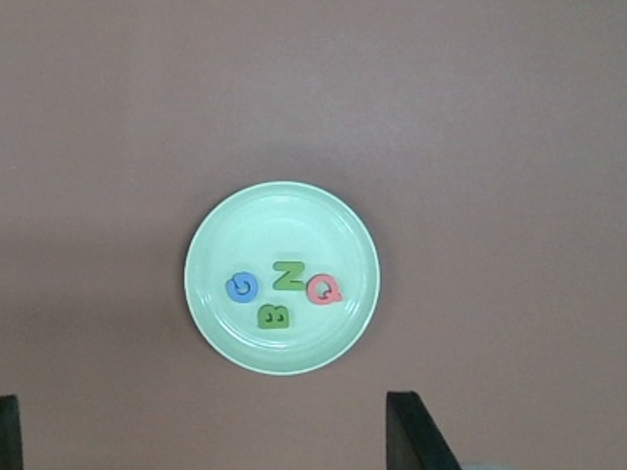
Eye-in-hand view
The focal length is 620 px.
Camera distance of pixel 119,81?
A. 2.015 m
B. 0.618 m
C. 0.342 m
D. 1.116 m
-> B
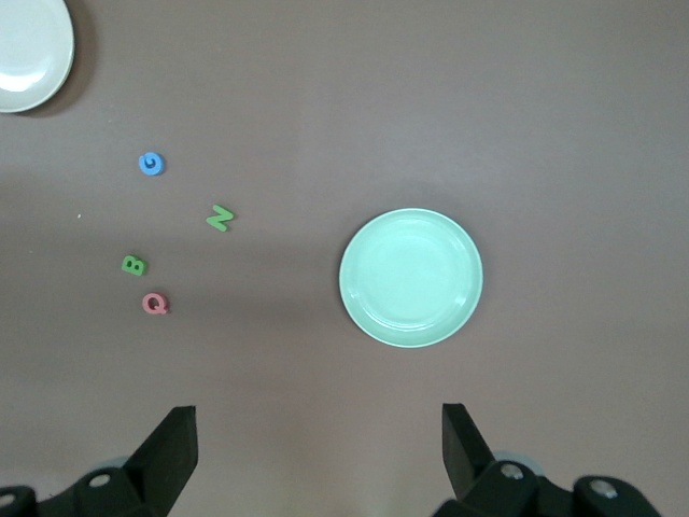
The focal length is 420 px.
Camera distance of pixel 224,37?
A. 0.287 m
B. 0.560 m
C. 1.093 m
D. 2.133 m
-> B
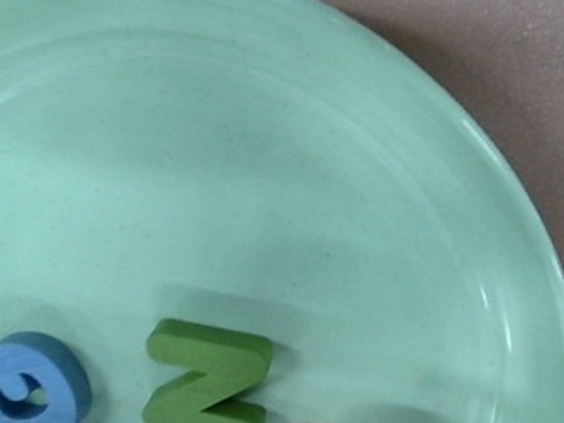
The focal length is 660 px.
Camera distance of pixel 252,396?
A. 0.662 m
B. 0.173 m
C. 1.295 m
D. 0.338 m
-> B
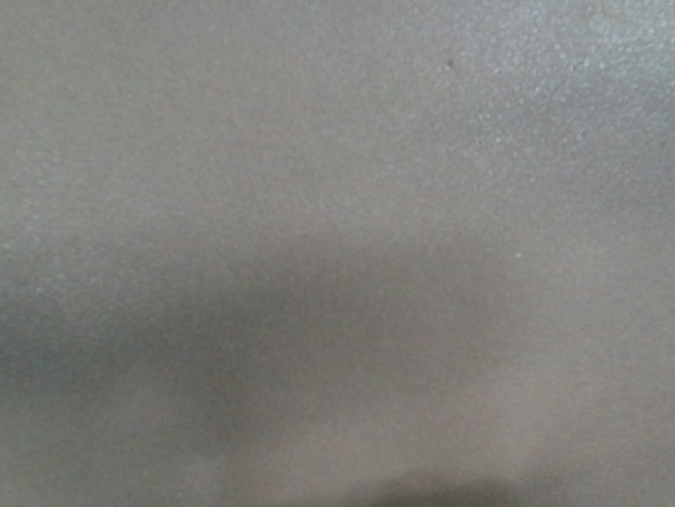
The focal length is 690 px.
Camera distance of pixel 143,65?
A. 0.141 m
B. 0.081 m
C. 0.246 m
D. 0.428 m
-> A
